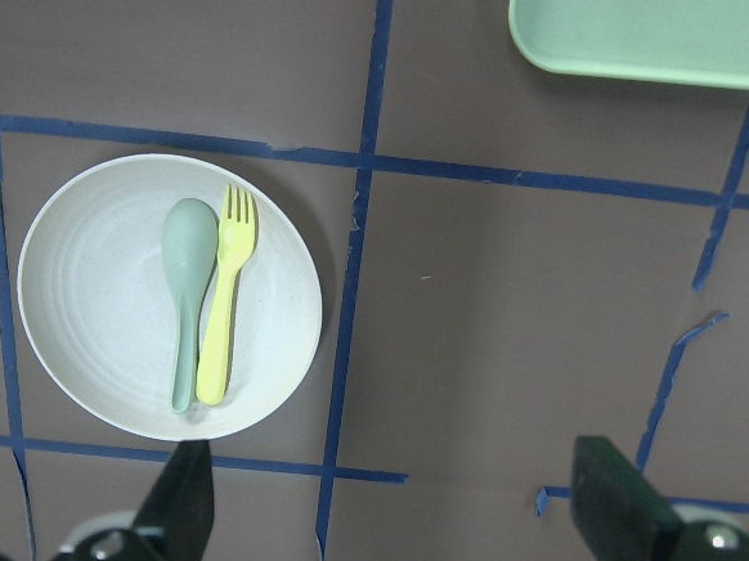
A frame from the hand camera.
**Question:** Compute the distance between the fingertips and the plate @ (93, 288).
A) 15.1cm
B) 31.9cm
**Answer:** B) 31.9cm

